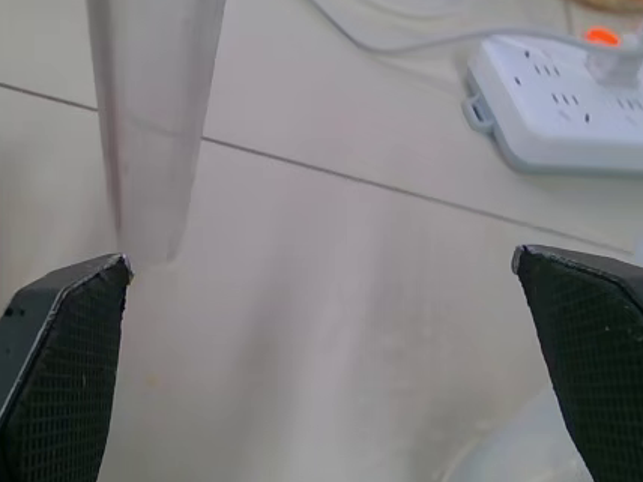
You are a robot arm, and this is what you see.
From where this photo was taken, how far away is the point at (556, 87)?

Somewhere near 34.9 centimetres.

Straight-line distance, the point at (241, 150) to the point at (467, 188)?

Approximately 11.6 centimetres.

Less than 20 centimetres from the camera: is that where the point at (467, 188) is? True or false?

false

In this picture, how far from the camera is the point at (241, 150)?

Estimated at 28.3 centimetres.

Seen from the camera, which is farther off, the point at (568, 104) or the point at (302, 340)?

The point at (568, 104) is further.

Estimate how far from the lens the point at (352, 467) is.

20.2 centimetres from the camera.

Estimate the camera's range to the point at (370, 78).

Maybe 34.8 centimetres.

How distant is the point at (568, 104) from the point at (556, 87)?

Around 1.4 centimetres, point to point.

